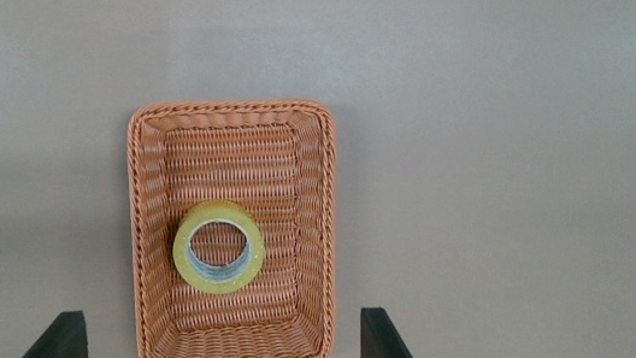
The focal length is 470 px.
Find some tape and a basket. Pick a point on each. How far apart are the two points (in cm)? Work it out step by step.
Tape: pixel (223, 279), depth: about 59.3 cm
Basket: pixel (258, 154), depth: about 61.2 cm
Offset in the image plane: about 16.4 cm
Depth offset = 61.2 - 59.3 = 1.9 cm
Distance = sqrt(offset in the image plane^2 + depth offset^2) = sqrt(16.4^2 + 1.9^2) = 16.5 cm
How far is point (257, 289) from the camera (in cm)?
63.2
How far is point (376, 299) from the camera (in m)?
0.646
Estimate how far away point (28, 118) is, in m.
0.594
